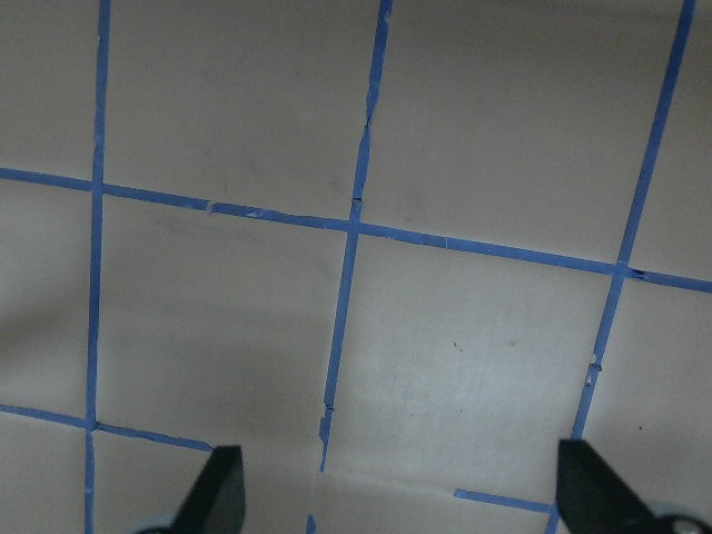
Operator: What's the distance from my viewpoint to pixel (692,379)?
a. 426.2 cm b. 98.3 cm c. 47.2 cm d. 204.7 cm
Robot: c
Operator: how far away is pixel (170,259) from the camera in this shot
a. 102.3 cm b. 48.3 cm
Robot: b
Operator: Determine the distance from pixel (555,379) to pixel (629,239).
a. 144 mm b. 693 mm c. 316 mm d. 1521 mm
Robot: a
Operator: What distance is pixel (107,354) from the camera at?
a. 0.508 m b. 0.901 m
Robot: a
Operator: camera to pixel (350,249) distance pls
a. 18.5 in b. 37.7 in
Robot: a
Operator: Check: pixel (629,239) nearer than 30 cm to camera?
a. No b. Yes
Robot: a
